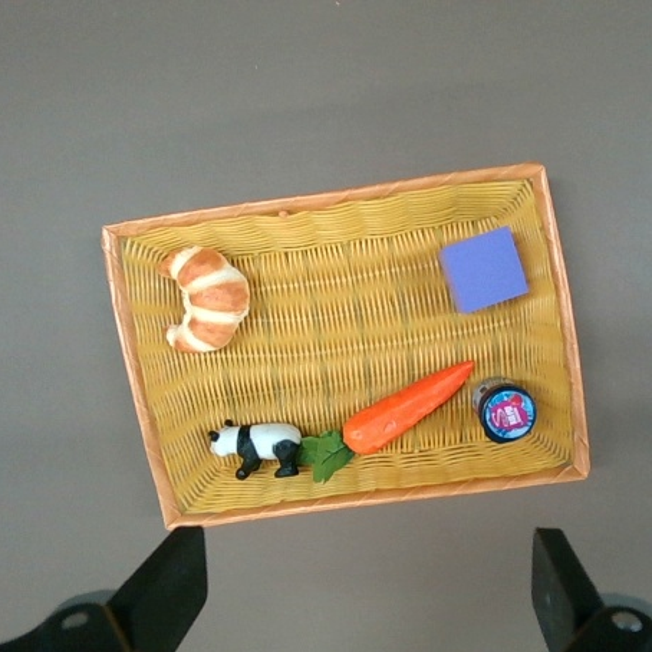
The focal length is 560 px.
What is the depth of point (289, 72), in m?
0.533
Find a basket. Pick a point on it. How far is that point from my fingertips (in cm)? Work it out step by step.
Where the fingertips would meet: pixel (368, 561), depth ≈ 16.4 cm
Basket: pixel (352, 319), depth ≈ 55.0 cm
Ahead = object depth − fingertip depth = 55.0 − 16.4 = 38.6 cm
Right of the fingertips ≈ -4.0 cm
Down from the fingertips ≈ -9.3 cm
Straight-line distance = √(ahead² + right² + down²) = √(38.6² + (-4.0)² + (-9.3)²) = 39.9 cm
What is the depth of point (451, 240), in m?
0.540
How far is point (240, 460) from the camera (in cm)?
56.4
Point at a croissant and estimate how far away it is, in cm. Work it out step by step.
Position in the image: (216, 287)
Edge pixels: (200, 248), (212, 351)
Span in pixels = √((212 − 200)² + (351 − 248)²) = 104 px
True span ≈ 9.5 cm
Depth = focal length × true span ÷ span in pixels = 560 × 9.5 ÷ 104 = 51.2 cm
